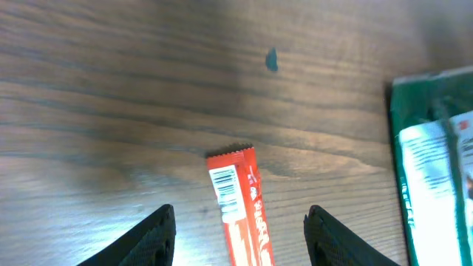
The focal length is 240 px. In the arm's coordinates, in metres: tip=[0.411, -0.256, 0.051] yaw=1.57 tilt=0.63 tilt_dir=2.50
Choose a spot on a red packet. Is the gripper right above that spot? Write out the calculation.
Red packet: at (235, 176)
Spot straight below the gripper: (199, 189)
Offset right in the image ≈ 0.022 m
Offset up in the image ≈ 0.008 m
Image right, in the arm's axes = (cos(yaw), sin(yaw)) = (cos(1.57), sin(1.57)) = (0.001, 1.000)
Image up, in the arm's axes = (-sin(yaw), cos(yaw)) = (-1.000, 0.001)
Move = offset right × image right + offset up × image up = 0.022 × (0.001, 1.000) + 0.008 × (-1.000, 0.001) = (-0.008, 0.022) m
Target = tip + move = (0.411, -0.256) + (-0.008, 0.022) = (0.403, -0.234) m
Length of the move = √((-0.008)² + 0.022²) = 0.023 m
Lined up (within 0.02 m)? 0.023 ≥ 0.02, so no
